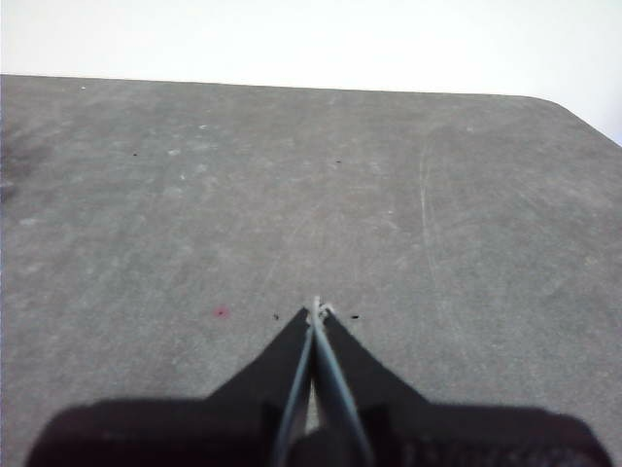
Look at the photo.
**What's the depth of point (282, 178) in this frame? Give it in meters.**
0.459m from the camera.

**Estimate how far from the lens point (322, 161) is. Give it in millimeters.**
Maybe 499mm.

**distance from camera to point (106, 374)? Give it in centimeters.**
It's about 25.1cm away.

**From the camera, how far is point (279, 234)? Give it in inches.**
The depth is 14.8in.

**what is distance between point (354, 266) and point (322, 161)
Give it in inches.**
The distance is about 7.5in.

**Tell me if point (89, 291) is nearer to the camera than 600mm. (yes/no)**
Yes

